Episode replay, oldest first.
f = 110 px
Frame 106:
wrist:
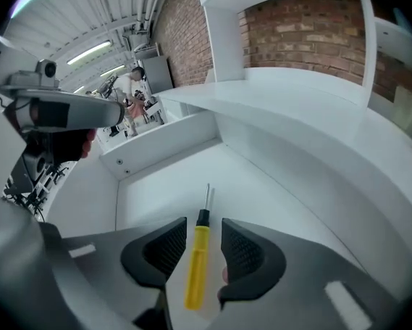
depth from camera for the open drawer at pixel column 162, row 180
21.5 cm.
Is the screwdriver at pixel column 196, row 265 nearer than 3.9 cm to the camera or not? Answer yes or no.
No.
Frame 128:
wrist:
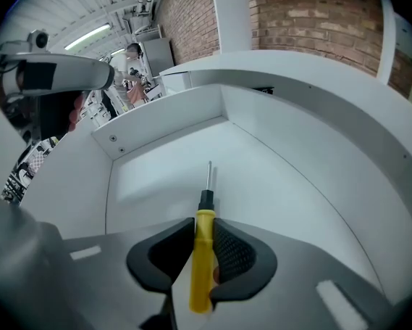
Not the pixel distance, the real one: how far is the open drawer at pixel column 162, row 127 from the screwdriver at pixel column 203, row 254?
23.2 cm.
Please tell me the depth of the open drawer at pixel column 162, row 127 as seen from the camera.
22.1 cm.
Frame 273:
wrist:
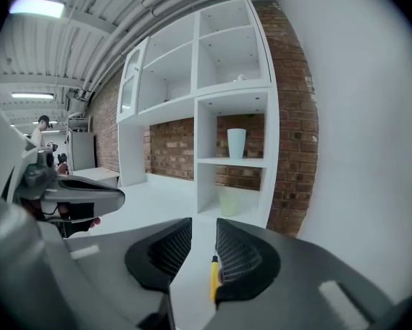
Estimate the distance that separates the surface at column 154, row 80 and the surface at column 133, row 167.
70.5 cm.
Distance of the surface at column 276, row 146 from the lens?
30.7 cm.
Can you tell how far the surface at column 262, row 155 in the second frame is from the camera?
16.4 cm.
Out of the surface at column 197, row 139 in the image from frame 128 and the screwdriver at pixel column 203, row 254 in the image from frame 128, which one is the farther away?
The surface at column 197, row 139 in the image from frame 128.
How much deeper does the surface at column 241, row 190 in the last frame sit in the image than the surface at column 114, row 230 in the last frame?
28.7 cm.
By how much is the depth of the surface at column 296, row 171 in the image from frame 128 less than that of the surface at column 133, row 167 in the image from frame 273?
71.8 cm.
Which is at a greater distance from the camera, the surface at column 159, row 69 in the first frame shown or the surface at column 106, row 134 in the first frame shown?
The surface at column 106, row 134 in the first frame shown.
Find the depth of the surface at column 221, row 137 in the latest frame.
70.0 cm.
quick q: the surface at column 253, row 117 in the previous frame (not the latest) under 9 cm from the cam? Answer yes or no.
No.
